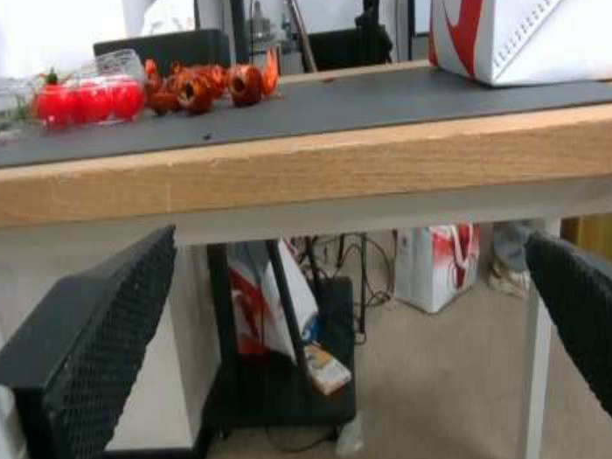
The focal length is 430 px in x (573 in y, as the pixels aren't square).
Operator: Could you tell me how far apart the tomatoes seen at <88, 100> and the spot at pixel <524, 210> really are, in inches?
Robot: 14.4 inches
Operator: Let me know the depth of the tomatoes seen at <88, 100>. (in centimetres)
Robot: 38.9 centimetres
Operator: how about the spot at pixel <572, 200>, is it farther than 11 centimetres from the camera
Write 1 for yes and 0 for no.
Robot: 1
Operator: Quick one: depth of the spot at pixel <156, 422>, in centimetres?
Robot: 111.2 centimetres
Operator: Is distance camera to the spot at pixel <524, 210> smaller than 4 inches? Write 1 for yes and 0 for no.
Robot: 0
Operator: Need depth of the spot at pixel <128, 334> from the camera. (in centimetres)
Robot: 9.8 centimetres
